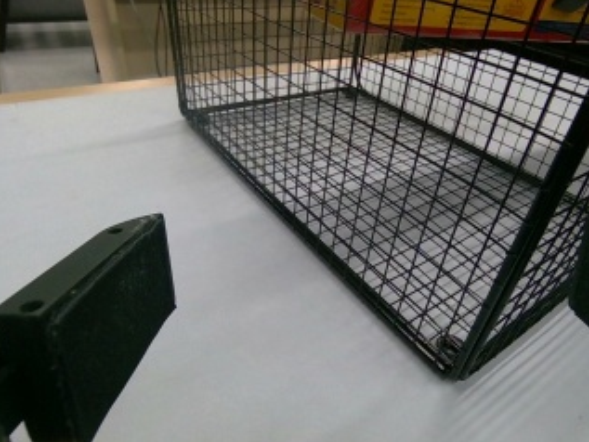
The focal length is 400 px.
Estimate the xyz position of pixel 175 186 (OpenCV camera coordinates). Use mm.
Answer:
(-80, -23, 279)

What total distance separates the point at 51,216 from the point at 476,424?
24.9cm

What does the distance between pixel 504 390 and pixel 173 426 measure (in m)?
0.135

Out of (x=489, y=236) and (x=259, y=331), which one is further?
(x=259, y=331)

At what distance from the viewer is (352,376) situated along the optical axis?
0.553 ft

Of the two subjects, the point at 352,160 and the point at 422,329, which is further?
the point at 352,160

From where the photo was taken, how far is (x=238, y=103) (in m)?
0.390

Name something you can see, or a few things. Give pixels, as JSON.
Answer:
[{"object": "black wire basket", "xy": [418, 184]}]

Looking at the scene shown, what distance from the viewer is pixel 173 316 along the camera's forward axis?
19.1 centimetres

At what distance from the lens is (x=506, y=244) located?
0.798 feet

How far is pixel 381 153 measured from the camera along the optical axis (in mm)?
339

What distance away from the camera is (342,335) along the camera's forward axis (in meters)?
0.186

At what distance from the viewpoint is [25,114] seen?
0.360 metres

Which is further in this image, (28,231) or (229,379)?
(28,231)

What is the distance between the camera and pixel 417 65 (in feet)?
1.974

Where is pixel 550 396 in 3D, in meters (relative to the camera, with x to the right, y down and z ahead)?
(0.110, 0.075, 0.163)

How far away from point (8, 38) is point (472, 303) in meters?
3.110

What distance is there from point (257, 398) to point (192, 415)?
2.5 cm
